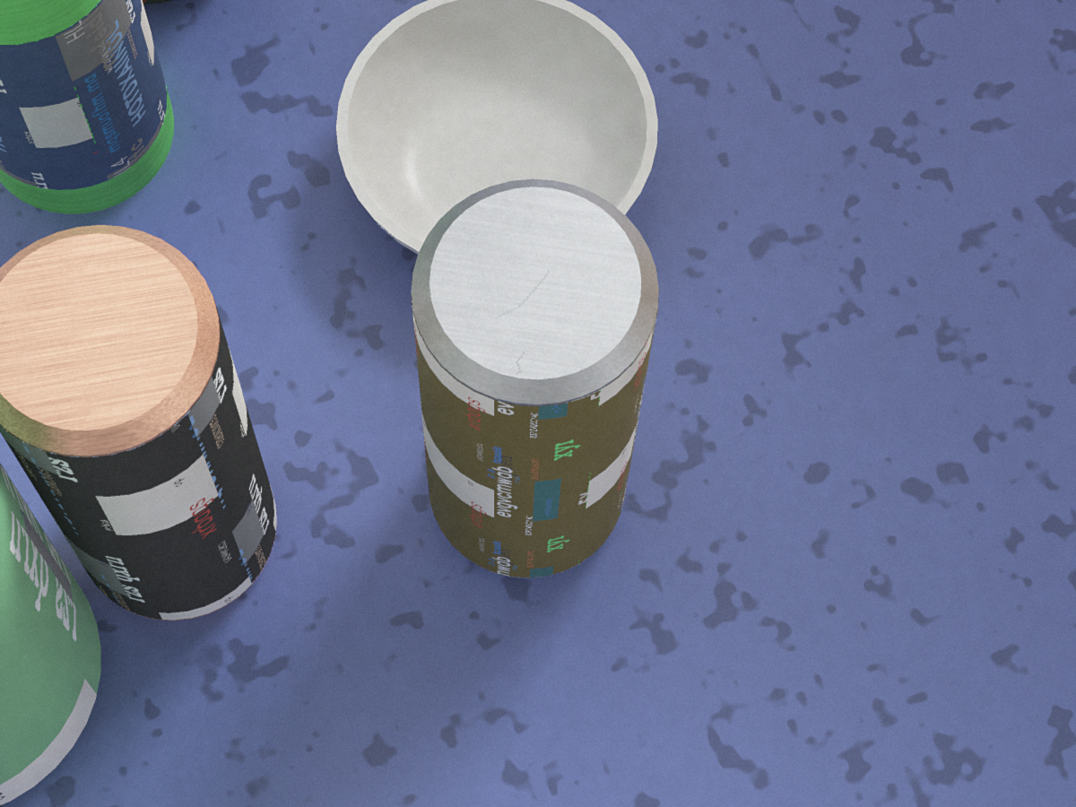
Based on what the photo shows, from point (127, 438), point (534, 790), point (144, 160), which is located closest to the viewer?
point (127, 438)

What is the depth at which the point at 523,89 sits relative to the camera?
61.0 cm

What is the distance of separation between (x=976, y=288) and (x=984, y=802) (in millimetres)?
146

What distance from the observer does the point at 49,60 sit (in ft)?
1.714

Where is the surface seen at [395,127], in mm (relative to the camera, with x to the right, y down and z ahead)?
(-41, -79, 601)

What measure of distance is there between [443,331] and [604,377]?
0.035 meters

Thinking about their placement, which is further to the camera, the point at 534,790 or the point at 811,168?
the point at 811,168

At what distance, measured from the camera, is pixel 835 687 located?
55.1 centimetres

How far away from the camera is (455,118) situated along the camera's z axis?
1.990ft

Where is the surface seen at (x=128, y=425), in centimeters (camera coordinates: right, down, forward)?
(-8.4, 0.5, 43.2)

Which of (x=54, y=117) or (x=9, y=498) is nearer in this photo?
(x=9, y=498)

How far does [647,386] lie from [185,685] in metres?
0.149

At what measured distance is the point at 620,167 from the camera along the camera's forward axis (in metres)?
0.592

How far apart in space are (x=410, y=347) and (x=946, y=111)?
0.173 metres

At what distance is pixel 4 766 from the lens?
504 millimetres

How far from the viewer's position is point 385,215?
22.43 inches

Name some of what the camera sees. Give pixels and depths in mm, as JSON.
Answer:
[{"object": "can", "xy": [134, 420], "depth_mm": 432}]

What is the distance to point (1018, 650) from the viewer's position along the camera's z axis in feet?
1.824
